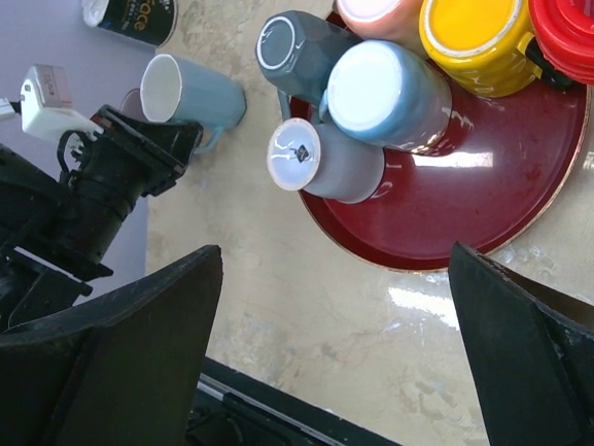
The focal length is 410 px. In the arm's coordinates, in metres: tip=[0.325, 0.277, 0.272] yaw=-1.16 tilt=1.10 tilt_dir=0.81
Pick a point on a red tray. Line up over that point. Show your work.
Red tray: pixel (494, 209)
Going straight down, the gripper lands at: (505, 246)
Error right in the picture ≈ -0.014 m
Error up in the picture ≈ 0.032 m
Picture right, in the arm's axes = (cos(yaw), sin(yaw)) = (cos(-1.16), sin(-1.16)) = (0.399, -0.917)
Picture up, in the arm's axes = (-sin(yaw), cos(yaw)) = (0.917, 0.399)
Move = error right × picture right + error up × picture up = -0.014 × (0.399, -0.917) + 0.032 × (0.917, 0.399) = (0.024, 0.026) m
New position = tip + move = (0.325, 0.277) + (0.024, 0.026) = (0.349, 0.303) m
Length of the move = √(0.024² + 0.026²) = 0.035 m
Lined up before moving (within 0.02 m)? 0.035 ≥ 0.02, so no
